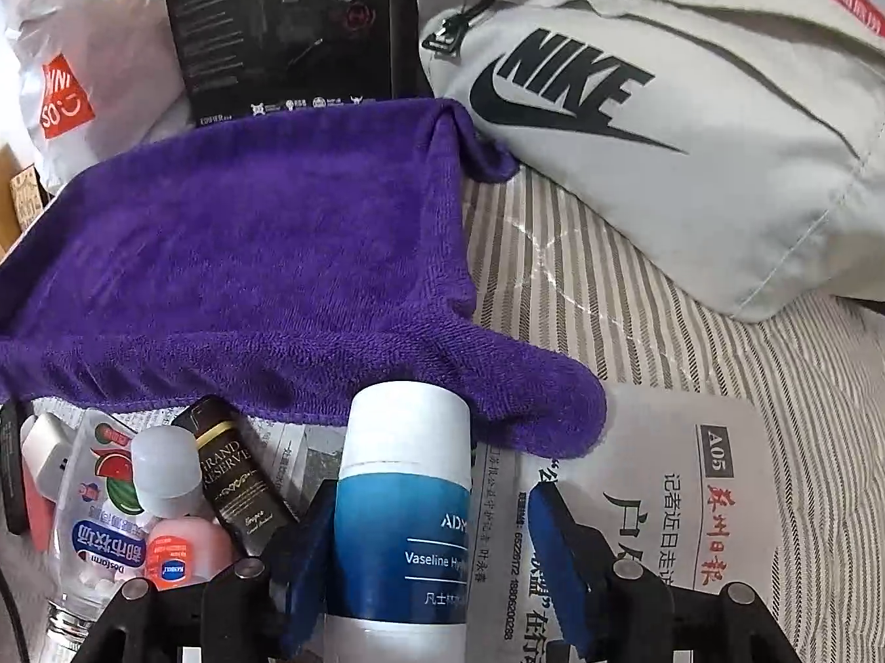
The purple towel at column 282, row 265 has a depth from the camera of 174 mm.
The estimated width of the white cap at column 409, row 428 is 33 mm.
